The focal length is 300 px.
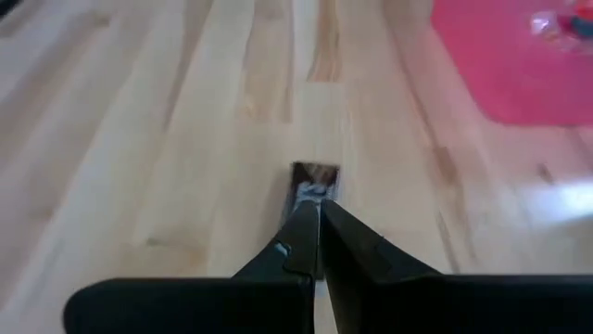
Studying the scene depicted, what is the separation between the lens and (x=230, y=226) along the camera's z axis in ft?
0.55

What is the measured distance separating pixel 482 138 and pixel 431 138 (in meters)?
0.04

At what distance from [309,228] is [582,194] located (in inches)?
8.36

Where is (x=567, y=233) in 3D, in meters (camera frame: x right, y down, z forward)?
(0.160, 0.040, 0.175)

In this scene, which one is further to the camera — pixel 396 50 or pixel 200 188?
pixel 396 50

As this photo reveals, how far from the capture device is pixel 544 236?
174mm

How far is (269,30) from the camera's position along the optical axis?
0.29m

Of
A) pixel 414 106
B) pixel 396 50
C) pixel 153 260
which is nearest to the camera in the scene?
pixel 153 260

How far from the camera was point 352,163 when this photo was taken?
19.9 centimetres

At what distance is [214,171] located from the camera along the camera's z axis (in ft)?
0.62

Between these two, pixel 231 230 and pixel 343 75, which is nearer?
pixel 231 230

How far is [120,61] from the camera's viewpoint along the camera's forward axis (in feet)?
0.82

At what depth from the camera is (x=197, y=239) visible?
0.16 metres

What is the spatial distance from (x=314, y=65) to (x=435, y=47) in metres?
0.12

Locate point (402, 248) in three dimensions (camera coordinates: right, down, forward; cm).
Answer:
(5.9, 4.6, 16.5)

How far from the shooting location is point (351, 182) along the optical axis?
0.19 meters

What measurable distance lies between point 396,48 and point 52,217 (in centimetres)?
29.1
